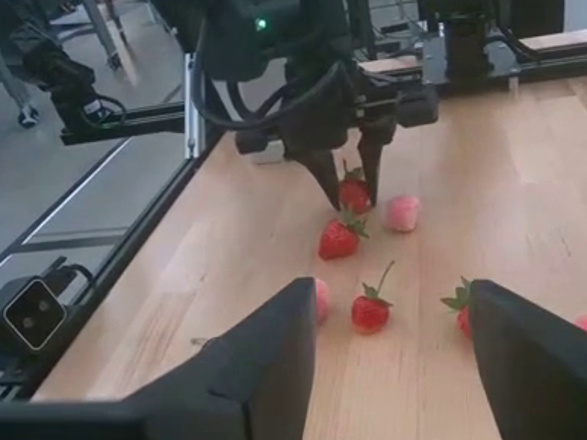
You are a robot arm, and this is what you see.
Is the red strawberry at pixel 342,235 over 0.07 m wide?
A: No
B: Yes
A
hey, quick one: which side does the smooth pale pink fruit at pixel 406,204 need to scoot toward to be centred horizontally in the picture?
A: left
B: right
A
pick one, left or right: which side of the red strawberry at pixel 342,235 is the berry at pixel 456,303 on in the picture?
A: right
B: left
A
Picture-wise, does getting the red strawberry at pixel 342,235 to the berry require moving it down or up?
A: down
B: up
A
